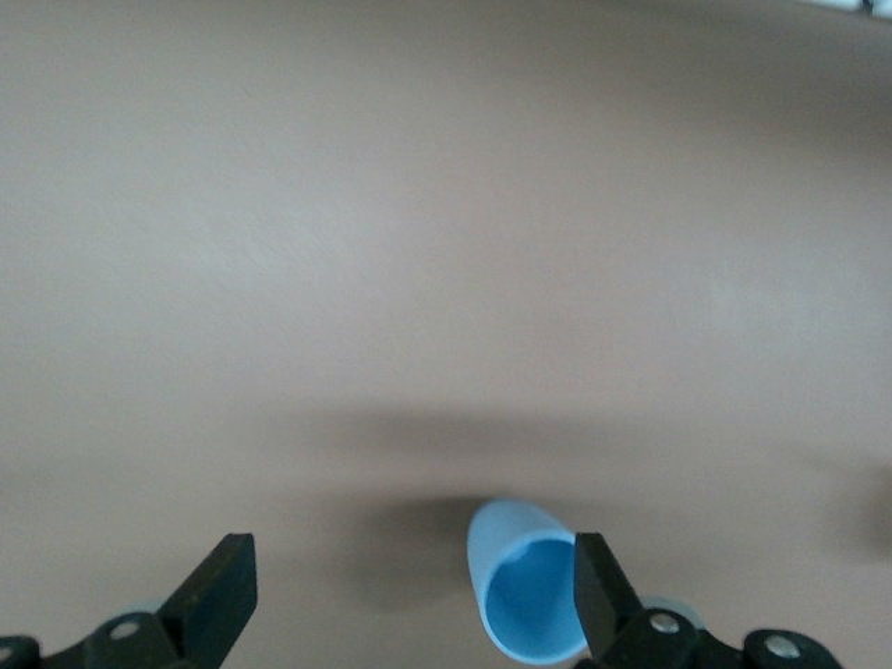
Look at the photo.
the blue cup located at (x=527, y=633) camera depth (centimeters): 32.0
up-down alignment to the blue cup located at (x=527, y=633), tool frame (centimeters): 12.5 down
the blue cup located at (x=527, y=633) left or right of hand: right
